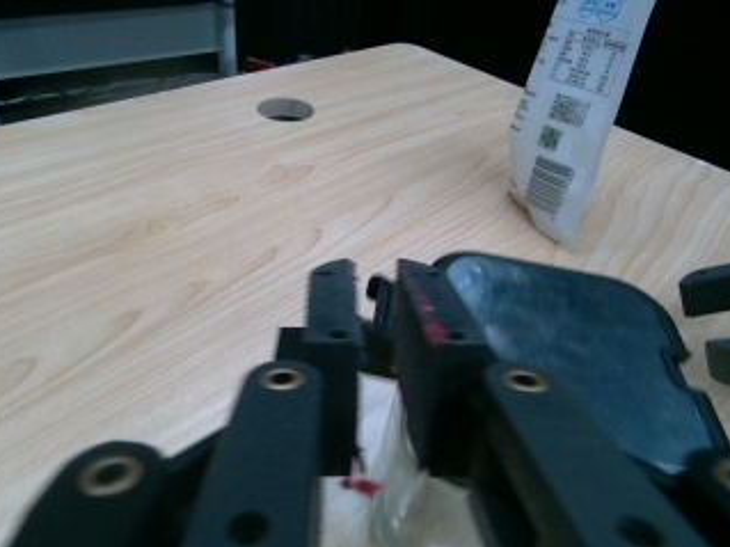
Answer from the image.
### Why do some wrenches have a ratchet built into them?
A ratchet lets you keep turning a fastener in one direction without lifting the wrench off and repositioning it.

### Distance between the spot near (577, 113) and the spot near (573, 344) please
Tell me briefly.
roughly 8.1 inches

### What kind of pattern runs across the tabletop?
light wood grain

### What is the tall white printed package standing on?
the table

### I want to know how far the spot near (577, 113) is from the camera. Tell me briefly.
Around 11.7 inches.

### At what distance from the camera does the spot near (573, 344) appear? Tell me briefly.
5.4 inches or so.

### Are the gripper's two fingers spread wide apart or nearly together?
nearly together, almost closed

### Say which is more distant from the camera: the spot at pixel (303, 268) or the spot at pixel (360, 65). Tell me briefly.
The spot at pixel (360, 65) sits farther back.

